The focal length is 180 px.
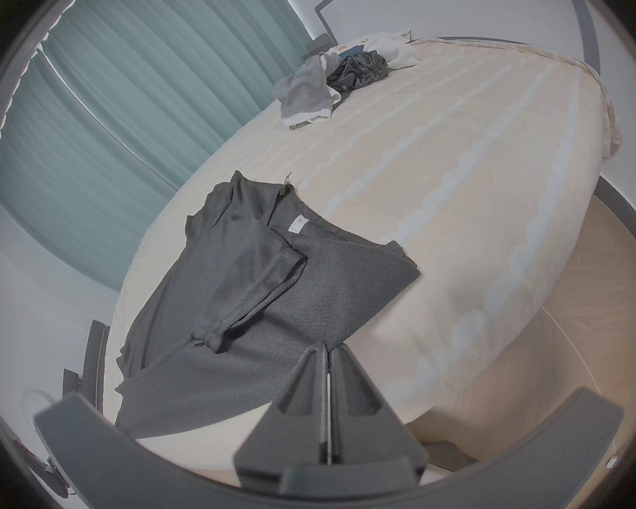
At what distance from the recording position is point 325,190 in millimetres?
201

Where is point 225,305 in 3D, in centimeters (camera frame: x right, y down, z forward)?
(-8.6, 4.8, 15.8)

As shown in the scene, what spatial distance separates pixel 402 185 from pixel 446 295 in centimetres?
10.2

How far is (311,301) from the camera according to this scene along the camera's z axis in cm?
12.3

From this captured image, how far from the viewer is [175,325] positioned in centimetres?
22.4

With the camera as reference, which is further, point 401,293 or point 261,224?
point 261,224

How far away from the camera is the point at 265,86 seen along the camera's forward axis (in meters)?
1.109

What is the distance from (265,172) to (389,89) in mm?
304

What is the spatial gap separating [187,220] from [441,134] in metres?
0.475

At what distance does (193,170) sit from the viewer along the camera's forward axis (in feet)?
4.257

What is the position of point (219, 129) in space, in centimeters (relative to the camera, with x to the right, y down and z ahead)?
(-80.0, -99.4, 118.5)

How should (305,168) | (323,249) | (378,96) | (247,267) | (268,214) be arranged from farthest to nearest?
(378,96) → (305,168) → (268,214) → (247,267) → (323,249)

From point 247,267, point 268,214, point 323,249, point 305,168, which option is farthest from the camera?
point 305,168

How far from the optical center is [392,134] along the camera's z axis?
0.195m

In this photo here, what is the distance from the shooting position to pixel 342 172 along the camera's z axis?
20.2 centimetres

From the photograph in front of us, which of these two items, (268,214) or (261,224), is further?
(268,214)

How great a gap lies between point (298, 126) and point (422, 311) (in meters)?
0.447

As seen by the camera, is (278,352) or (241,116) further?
(241,116)

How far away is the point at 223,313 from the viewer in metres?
0.157

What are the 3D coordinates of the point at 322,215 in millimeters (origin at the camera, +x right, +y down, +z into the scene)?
(5, -39, 181)

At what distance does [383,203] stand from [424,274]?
0.073 meters

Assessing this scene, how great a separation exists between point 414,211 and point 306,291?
103 mm

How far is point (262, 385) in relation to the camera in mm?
119
